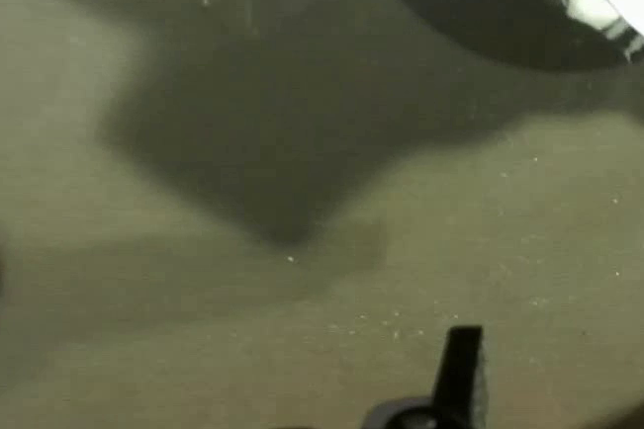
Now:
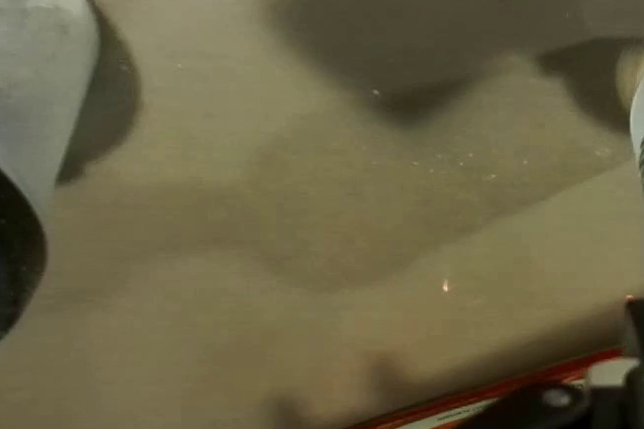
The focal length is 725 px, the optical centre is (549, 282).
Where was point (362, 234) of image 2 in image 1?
[274, 400]
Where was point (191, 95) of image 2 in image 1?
[68, 273]
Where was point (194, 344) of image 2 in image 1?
out of view
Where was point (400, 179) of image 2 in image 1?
[319, 342]
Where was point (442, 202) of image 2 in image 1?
[367, 361]
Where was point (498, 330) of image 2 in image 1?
out of view
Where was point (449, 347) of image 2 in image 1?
out of view
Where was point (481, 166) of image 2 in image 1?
[411, 323]
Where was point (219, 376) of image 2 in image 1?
out of view
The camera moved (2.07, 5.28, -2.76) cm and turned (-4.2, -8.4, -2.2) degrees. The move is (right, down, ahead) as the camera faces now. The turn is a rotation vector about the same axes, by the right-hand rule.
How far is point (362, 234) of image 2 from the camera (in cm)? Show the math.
In image 1: (274, 400)
Lens distortion: small
Without the rotation = (274, 400) rotated by (4.2, 8.4, 2.2) degrees = (389, 334)
Shift in y = 334 - 234 = 100 px
Pixels from centre = 334 - 282 = 52 px
Depth = (focal length × move down - pixels from centre × move ahead) / shift = (725 × 5.28 - 52 × (-2.76)) / 100 = (3828 - (-143.52)) / 100 = 3971.52 / 100 = 39.7 cm
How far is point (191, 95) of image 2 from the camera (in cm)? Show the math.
In image 1: (68, 273)
Lens distortion: small
Without the rotation = (68, 273) rotated by (4.2, 8.4, 2.2) degrees = (208, 207)
Shift in y = 207 - 95 = 112 px
Pixels from centre = 207 - 282 = -75 px
Depth = (focal length × move down - pixels from centre × move ahead) / shift = (725 × 5.28 - (-75) × (-2.76)) / 112 = (3828 - 207) / 112 = 3621 / 112 = 32.3 cm
